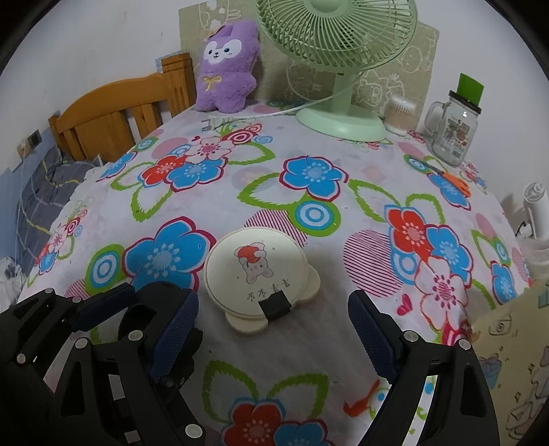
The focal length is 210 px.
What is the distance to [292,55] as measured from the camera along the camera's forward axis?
21.3cm

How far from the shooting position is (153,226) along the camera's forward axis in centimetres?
17.9

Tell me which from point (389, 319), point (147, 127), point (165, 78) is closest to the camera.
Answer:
point (389, 319)

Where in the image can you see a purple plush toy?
[228,69]

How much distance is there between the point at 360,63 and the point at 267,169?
0.196 m

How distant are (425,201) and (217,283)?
0.811 feet

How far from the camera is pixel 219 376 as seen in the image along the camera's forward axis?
4.14 inches

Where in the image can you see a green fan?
[337, 51]

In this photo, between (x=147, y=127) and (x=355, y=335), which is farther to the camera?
(x=147, y=127)

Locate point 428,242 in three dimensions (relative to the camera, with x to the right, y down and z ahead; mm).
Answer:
(154, 7, 169)

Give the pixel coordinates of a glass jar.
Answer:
[452, 130]

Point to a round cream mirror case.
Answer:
(256, 274)

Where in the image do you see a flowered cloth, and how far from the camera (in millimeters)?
[240, 192], 207 millimeters

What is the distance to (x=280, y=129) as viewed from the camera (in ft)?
1.006

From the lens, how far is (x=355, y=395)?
0.096m

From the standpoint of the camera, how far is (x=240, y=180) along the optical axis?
0.719 ft

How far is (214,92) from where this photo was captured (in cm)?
33.2

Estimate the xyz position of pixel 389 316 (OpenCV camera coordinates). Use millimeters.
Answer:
(53, 37, 81)

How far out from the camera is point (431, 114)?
32.0cm

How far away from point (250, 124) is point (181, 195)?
194mm

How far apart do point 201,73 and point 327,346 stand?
0.484m

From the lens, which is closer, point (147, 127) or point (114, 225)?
point (114, 225)
